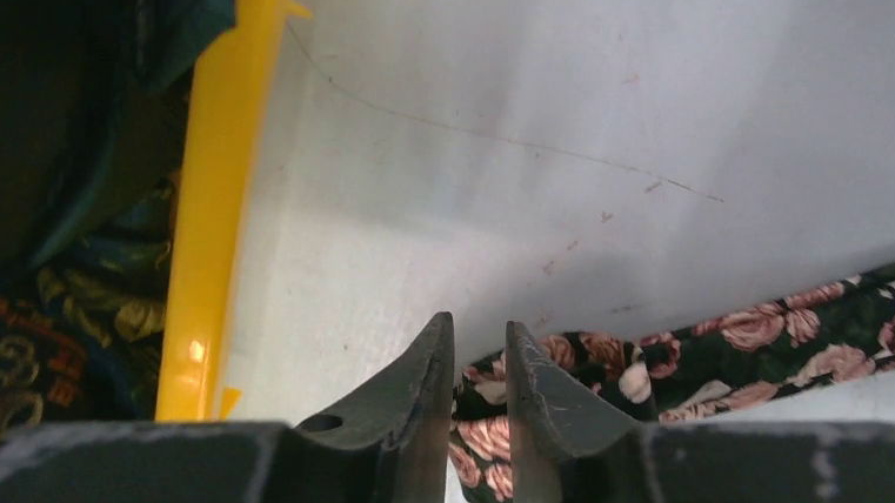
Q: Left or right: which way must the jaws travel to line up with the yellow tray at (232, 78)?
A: The yellow tray at (232, 78) lies to the gripper's left.
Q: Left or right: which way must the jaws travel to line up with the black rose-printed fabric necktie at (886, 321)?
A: The black rose-printed fabric necktie at (886, 321) lies to the gripper's right.
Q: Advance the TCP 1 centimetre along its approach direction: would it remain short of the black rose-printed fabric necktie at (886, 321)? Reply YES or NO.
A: YES.
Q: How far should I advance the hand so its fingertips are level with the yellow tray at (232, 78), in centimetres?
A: Projected onto the approach axis, the distance from the fingertips to the yellow tray at (232, 78) comes to 0.5 centimetres.
